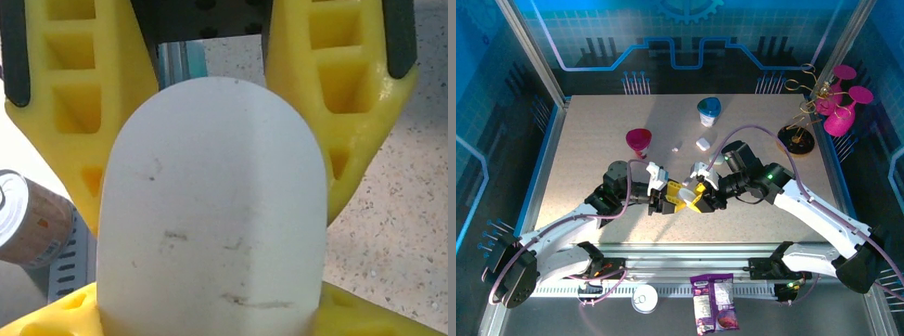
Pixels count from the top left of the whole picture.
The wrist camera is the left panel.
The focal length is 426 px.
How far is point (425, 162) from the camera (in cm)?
31.7
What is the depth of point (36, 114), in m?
0.087
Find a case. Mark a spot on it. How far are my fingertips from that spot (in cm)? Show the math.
Where the fingertips would meet: pixel (211, 308), depth ~ 9.3 cm
Case: pixel (213, 222), depth ~ 7.1 cm
Forward = object depth - fingertip depth = 7.1 - 9.3 = -2.2 cm
Right of the fingertips ~ 0.0 cm
Down from the fingertips ~ -2.3 cm
Straight-line distance = sqrt(forward**2 + right**2 + down**2) = sqrt((-2.2)**2 + 0.0**2 + (-2.3)**2) = 3.2 cm
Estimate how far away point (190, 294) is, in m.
0.071
